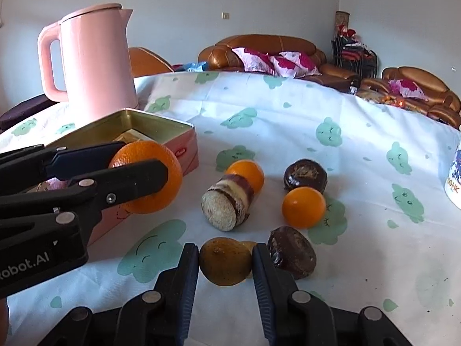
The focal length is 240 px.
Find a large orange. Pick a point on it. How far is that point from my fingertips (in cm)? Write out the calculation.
Where the fingertips would meet: pixel (225, 254), depth ≈ 12.9 cm
Large orange: pixel (304, 203), depth ≈ 19.1 cm
Forward = object depth - fingertip depth = 19.1 - 12.9 = 6.2 cm
Right of the fingertips ≈ 6.5 cm
Down from the fingertips ≈ -2.4 cm
Straight-line distance = √(forward² + right² + down²) = √(6.2² + 6.5² + (-2.4)²) = 9.3 cm
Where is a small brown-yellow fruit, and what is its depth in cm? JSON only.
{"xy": [223, 259], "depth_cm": 11.1}
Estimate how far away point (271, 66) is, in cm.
231.6
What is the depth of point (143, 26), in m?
2.016
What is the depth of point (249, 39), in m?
2.513
